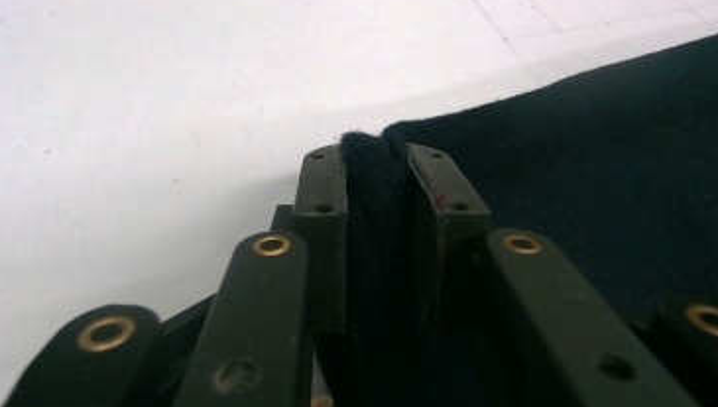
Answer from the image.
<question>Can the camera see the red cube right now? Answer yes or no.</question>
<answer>No</answer>
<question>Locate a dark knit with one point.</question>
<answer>[376, 201]</answer>
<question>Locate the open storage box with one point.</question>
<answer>I can't spot any open storage box.</answer>
